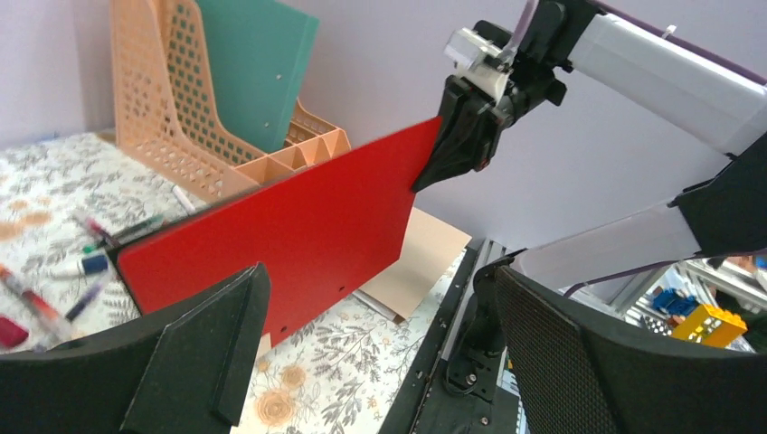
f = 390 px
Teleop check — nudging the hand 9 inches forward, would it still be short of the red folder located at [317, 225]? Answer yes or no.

no

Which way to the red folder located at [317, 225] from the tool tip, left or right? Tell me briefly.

It's left for the red folder located at [317, 225].

